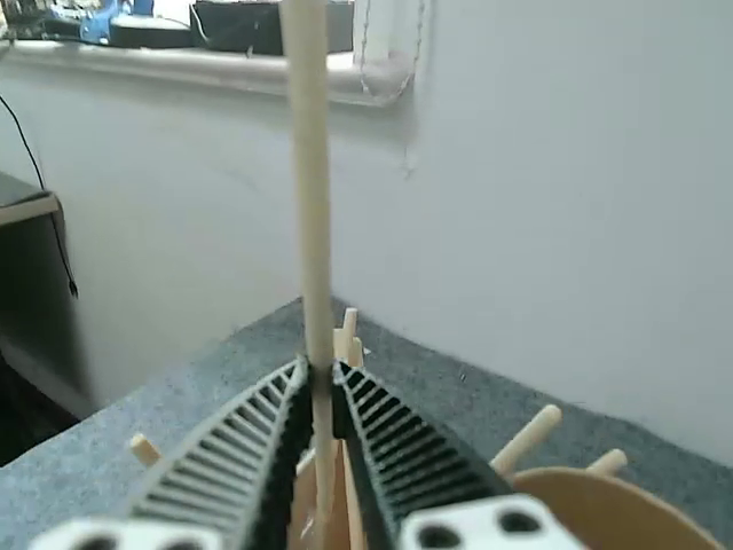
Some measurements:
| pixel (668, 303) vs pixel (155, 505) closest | pixel (155, 505) |
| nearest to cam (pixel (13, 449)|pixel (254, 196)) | pixel (254, 196) |
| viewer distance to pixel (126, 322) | 937 mm |
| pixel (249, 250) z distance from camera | 647 mm |
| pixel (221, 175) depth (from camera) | 627 mm |
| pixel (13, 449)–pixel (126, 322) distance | 498 mm |
